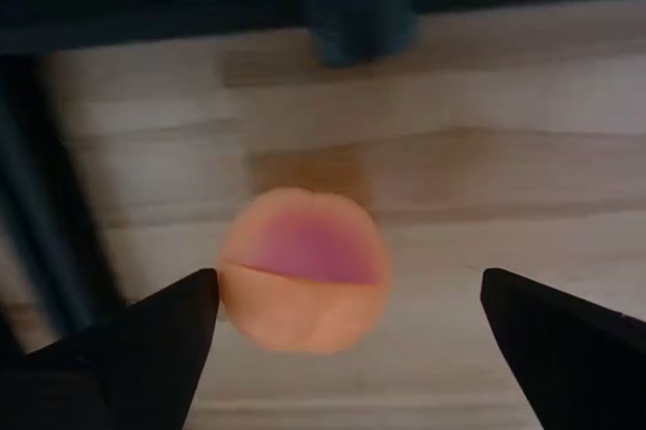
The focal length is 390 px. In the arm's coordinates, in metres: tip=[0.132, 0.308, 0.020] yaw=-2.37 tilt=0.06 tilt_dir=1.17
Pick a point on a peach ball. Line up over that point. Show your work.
Peach ball: at (302, 262)
Spot straight below the gripper: (353, 290)
Gap right in the image ≈ -0.014 m
Gap up in the image ≈ 0.008 m
Image right, in the arm's axes = (cos(yaw), sin(yaw)) = (cos(-2.37), sin(-2.37)) = (-0.717, -0.697)
Image up, in the arm's axes = (-sin(yaw), cos(yaw)) = (0.697, -0.717)
Move = gap right × image right + gap up × image up = -0.014 × (-0.717, -0.697) + 0.008 × (0.697, -0.717) = (0.016, 0.004) m
Target = tip + move = (0.132, 0.308) + (0.016, 0.004) = (0.148, 0.312) m
Length of the move = √(0.016² + 0.004²) = 0.016 m
Lined up before the move (within 0.02 m)? 0.016 < 0.02, so yes
